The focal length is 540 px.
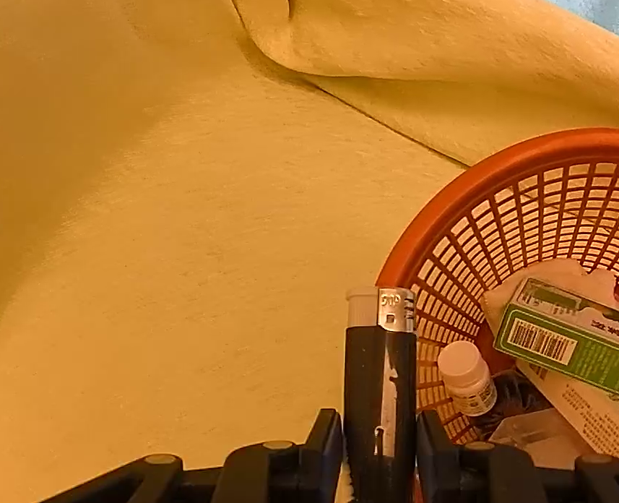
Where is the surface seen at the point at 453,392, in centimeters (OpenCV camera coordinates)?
(7.9, 7.8, 28.2)

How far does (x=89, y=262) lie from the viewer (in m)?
0.45

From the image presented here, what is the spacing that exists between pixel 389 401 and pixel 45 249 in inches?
16.24

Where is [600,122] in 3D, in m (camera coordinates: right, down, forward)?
(0.254, -0.120, 0.419)

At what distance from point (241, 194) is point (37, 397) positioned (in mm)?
252

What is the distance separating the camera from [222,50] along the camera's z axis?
21.75 inches

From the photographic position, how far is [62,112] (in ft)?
1.36

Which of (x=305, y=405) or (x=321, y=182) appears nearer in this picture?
(x=305, y=405)

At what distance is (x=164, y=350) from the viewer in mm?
404

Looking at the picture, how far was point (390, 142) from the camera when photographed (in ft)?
1.75

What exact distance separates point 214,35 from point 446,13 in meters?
0.24

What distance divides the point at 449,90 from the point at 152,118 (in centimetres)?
29.6

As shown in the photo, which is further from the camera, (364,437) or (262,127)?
(262,127)

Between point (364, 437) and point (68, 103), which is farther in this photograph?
point (68, 103)

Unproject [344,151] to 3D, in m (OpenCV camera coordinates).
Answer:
(0.033, -0.099, 0.524)

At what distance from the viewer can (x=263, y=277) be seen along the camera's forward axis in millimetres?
441

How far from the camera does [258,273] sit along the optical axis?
44.4 cm

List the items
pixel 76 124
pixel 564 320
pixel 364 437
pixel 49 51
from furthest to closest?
pixel 76 124, pixel 49 51, pixel 564 320, pixel 364 437

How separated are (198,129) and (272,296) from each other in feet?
0.69

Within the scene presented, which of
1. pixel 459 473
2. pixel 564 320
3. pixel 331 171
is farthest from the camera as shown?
pixel 331 171

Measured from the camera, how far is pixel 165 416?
374 millimetres

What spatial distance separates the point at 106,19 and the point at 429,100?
0.32 metres

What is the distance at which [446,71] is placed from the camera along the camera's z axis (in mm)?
473
